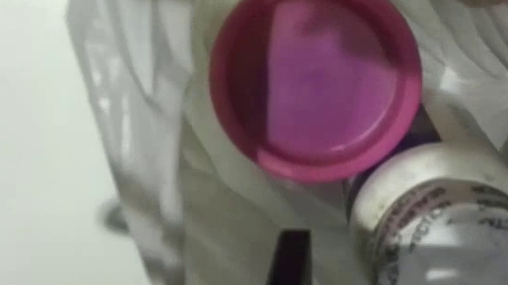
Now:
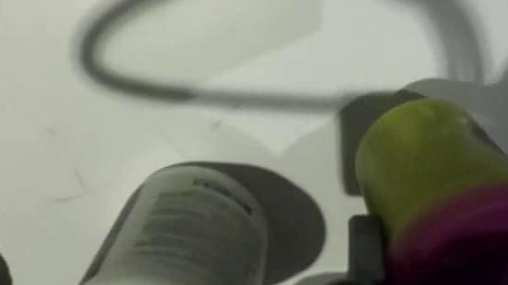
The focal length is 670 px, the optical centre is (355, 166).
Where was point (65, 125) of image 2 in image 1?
out of view
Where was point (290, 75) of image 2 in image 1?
out of view
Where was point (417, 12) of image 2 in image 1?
out of view
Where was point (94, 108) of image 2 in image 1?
out of view
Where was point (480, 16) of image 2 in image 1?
out of view
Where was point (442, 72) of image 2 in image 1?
out of view
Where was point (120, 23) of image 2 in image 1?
out of view
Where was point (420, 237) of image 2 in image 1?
out of view
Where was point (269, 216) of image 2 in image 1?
out of view
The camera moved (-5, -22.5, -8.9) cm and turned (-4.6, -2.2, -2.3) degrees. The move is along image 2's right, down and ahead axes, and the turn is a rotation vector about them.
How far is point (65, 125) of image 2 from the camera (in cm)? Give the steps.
Same point in image 1: out of view, so can't triangulate
Depth ~ 20.3 cm
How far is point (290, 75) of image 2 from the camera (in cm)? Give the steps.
Same point in image 1: out of view, so can't triangulate
Depth ~ 19.8 cm
